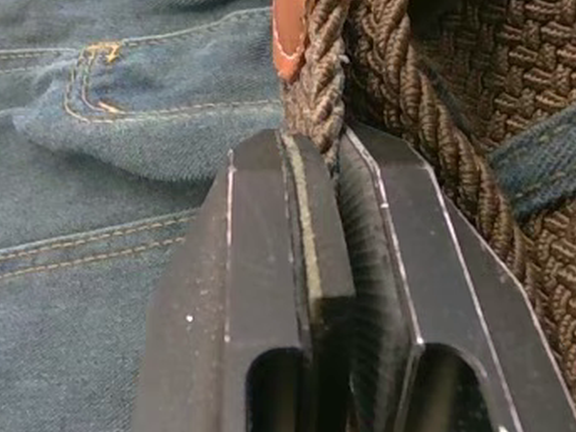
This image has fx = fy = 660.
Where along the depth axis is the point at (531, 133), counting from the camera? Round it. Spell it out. ten centimetres
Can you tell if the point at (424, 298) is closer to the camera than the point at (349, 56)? yep
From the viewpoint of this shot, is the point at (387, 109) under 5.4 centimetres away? nope
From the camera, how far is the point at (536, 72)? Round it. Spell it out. ten centimetres
